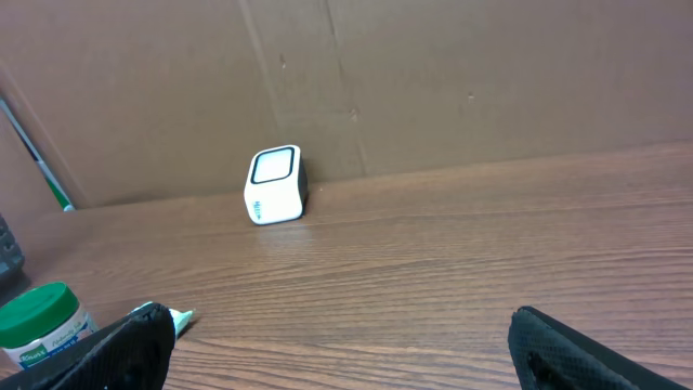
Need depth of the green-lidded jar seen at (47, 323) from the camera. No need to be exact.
329 mm
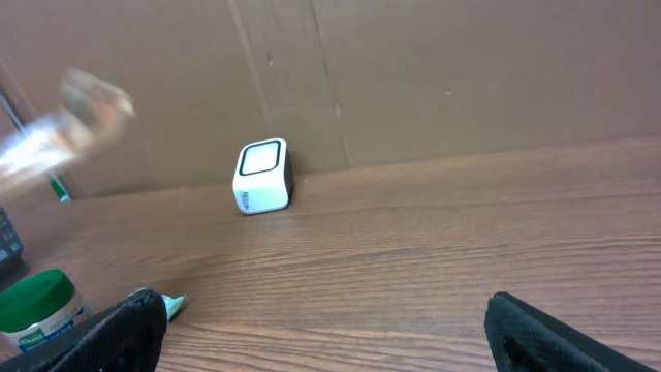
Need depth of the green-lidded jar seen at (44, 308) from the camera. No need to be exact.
330 mm
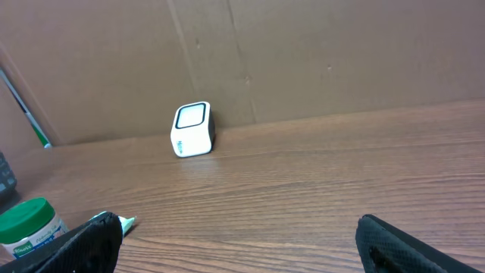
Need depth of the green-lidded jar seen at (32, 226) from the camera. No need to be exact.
329 mm
